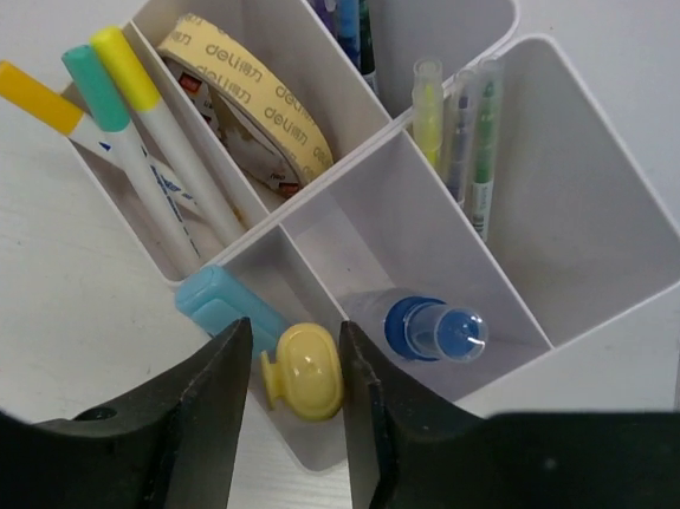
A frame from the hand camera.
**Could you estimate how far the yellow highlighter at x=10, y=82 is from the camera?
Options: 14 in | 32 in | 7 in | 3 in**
7 in

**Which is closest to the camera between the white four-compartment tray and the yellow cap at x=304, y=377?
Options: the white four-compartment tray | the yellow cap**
the yellow cap

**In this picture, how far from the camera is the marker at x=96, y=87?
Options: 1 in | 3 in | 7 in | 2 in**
7 in

